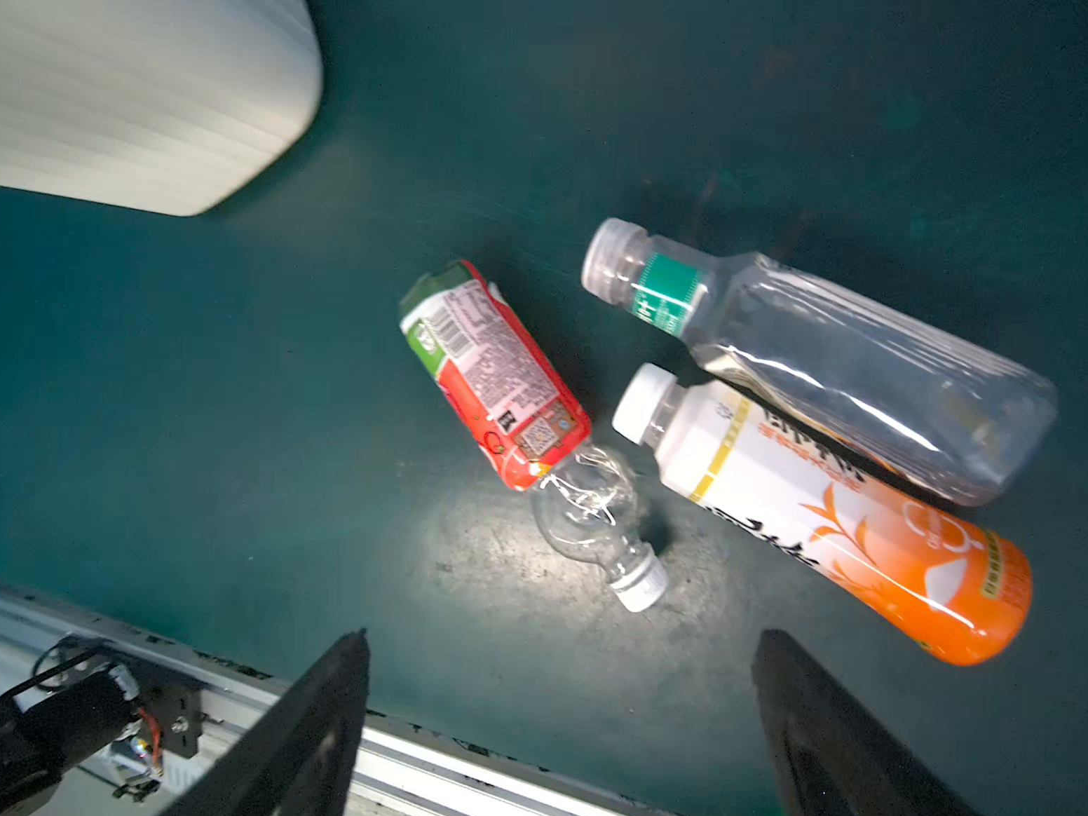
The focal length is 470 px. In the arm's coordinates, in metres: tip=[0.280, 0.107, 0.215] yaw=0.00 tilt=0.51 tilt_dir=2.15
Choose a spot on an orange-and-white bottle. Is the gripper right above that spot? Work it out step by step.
Orange-and-white bottle: pixel (946, 580)
Going straight down, the gripper lands at: (651, 477)
Gap right in the picture ~ 0.129 m
Gap up in the picture ~ -0.023 m
Picture right, in the arm's axes = (cos(yaw), sin(yaw)) = (cos(0.00), sin(0.00)) = (1.000, 0.000)
Picture up, in the arm's axes = (-sin(yaw), cos(yaw)) = (0.000, 1.000)
Move = gap right * picture right + gap up * picture up = 0.129 * (1.000, 0.000) + (-0.023) * (0.000, 1.000) = (0.129, -0.023) m
Goal = tip + move = (0.280, 0.107) + (0.129, -0.023) = (0.409, 0.084) m
Length of the move = sqrt(0.129**2 + (-0.023)**2) = 0.131 m
Lined up (within 0.02 m)? 0.131 >= 0.02, so no
